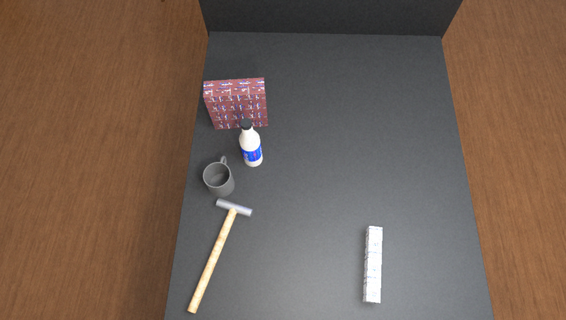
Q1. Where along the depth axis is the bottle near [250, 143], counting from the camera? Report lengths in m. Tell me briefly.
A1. Approximately 1.008 metres.

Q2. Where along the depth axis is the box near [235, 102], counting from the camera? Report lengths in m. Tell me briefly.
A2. Approximately 1.061 metres.

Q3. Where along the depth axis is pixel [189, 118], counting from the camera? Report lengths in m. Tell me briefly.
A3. Approximately 2.078 metres.

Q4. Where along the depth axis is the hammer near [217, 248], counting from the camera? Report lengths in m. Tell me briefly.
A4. Approximately 1.014 metres.

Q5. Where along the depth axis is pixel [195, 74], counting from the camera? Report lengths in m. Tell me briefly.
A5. Approximately 2.209 metres.

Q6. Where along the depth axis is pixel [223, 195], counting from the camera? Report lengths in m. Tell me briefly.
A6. Approximately 1.095 metres.

